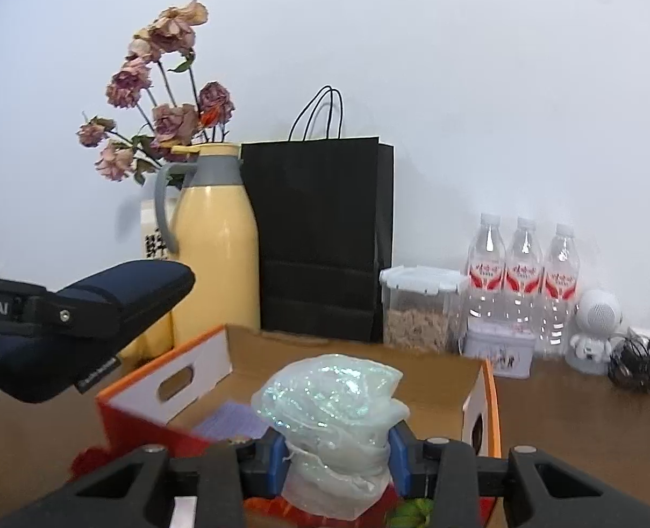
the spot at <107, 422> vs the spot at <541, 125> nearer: the spot at <107, 422>
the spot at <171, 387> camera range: 40.2cm
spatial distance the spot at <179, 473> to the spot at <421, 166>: 65.4cm
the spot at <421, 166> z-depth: 66.6cm
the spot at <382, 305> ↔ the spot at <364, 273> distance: 5.5cm
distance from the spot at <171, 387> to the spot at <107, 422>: 11.0cm
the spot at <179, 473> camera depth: 8.3cm
